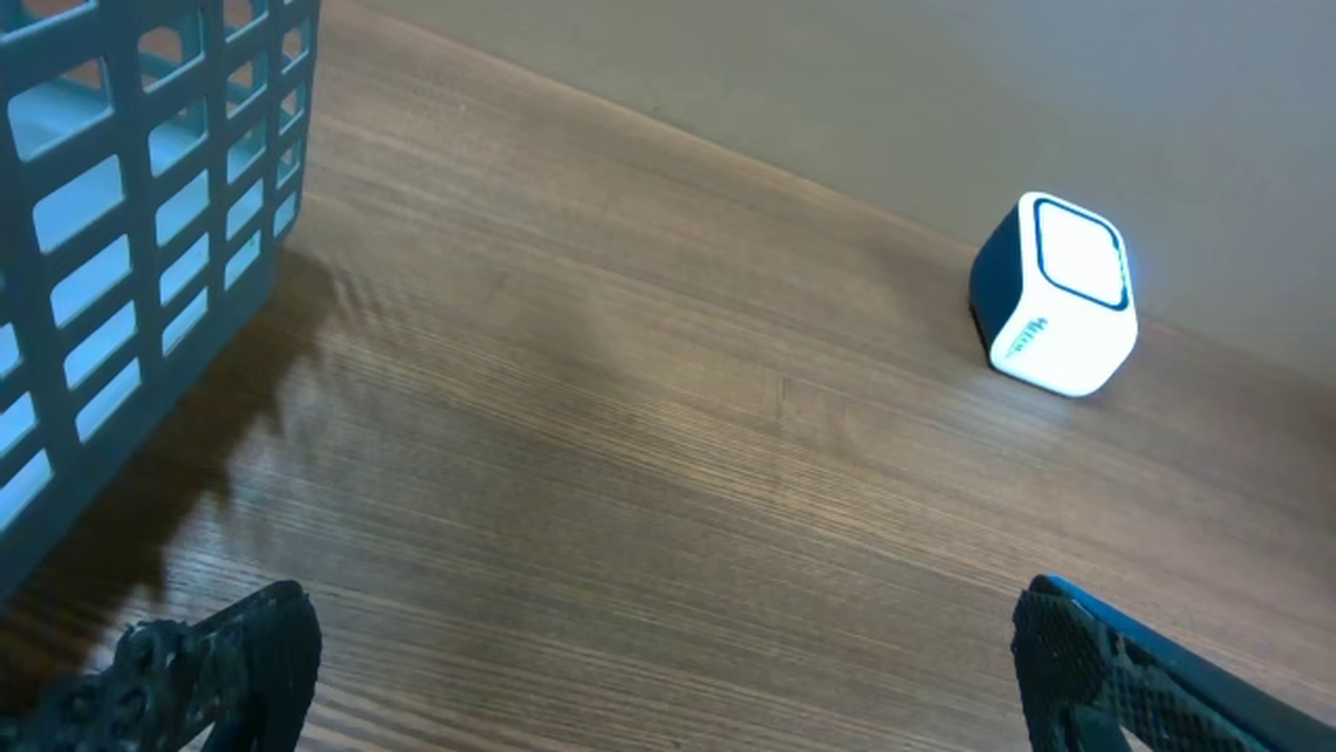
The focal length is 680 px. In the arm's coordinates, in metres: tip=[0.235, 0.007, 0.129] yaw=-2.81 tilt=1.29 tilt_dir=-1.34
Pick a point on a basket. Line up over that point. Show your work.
Basket: at (155, 86)
Going straight down, the gripper lands: below the image
Gap right in the image ≈ -0.124 m
Gap up in the image ≈ 0.116 m
Image right, in the arm's axes = (cos(yaw), sin(yaw)) = (cos(-2.81), sin(-2.81)) = (-0.946, -0.326)
Image up, in the arm's axes = (-sin(yaw), cos(yaw)) = (0.326, -0.946)
Move = gap right * image right + gap up * image up = -0.124 * (-0.946, -0.326) + 0.116 * (0.326, -0.946) = (0.155, -0.069) m
New position = tip + move = (0.235, 0.007) + (0.155, -0.069) = (0.390, -0.062) m
Length of the move = sqrt(0.155^2 + (-0.069)^2) = 0.170 m
Lined up before moving (within 0.02 m)? 0.170 >= 0.02, so no
